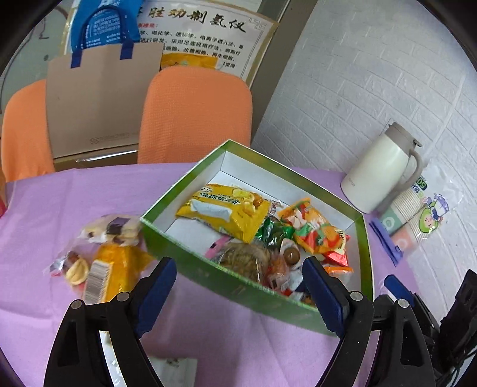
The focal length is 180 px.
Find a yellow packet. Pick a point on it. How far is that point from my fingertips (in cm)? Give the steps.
Where the fingertips would meet: at (239, 256), depth ≈ 13.1 cm
Yellow packet: at (232, 211), depth ≈ 21.3 cm
Ahead = object depth − fingertip depth = 21.3 − 13.1 = 8.2 cm
Right of the fingertips ≈ -0.7 cm
Down from the fingertips ≈ -3.2 cm
Distance = √(ahead² + right² + down²) = √(8.2² + (-0.7)² + (-3.2)²) = 8.8 cm
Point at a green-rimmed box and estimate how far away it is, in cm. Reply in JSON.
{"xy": [241, 160], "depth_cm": 31.0}
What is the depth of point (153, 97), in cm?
40.2
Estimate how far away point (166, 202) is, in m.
0.187
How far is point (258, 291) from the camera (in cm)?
14.7
